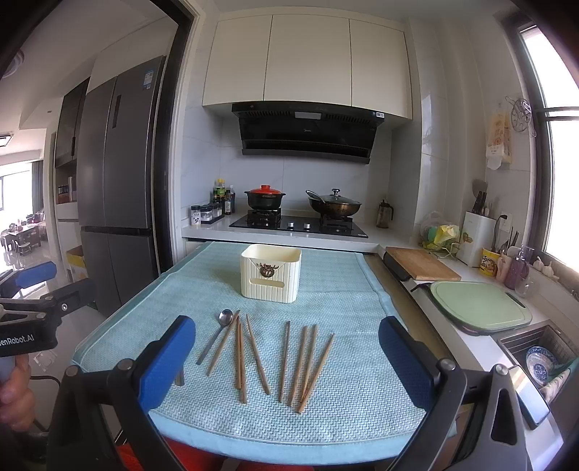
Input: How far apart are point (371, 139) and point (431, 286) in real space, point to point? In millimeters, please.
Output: 1089 millimeters.
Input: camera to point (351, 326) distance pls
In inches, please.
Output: 20.6 inches.
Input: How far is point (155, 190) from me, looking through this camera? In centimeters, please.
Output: 99.2 centimeters.
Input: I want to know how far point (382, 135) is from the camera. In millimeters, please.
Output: 1382 millimeters.
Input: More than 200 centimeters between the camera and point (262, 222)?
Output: Nope.
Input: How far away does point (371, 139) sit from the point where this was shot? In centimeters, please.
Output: 125.0 centimeters.
